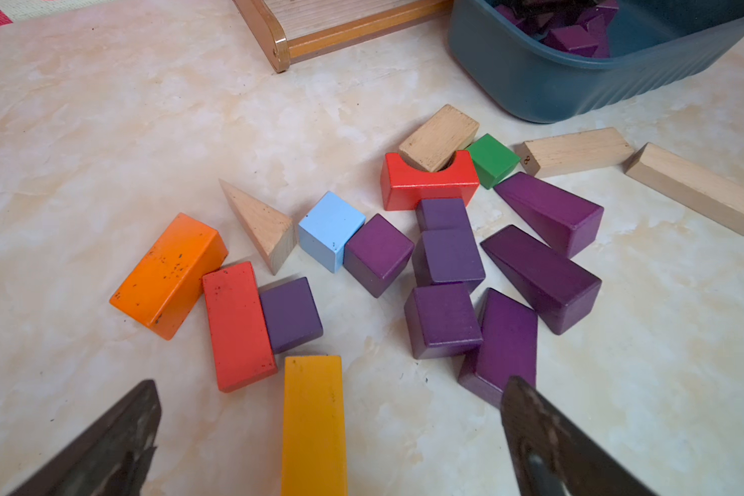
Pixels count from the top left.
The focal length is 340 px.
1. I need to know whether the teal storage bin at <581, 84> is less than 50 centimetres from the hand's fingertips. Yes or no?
Yes
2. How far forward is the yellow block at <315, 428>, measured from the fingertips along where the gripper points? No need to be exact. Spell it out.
Three centimetres
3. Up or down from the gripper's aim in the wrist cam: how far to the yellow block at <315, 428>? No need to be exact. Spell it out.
Down by seven centimetres
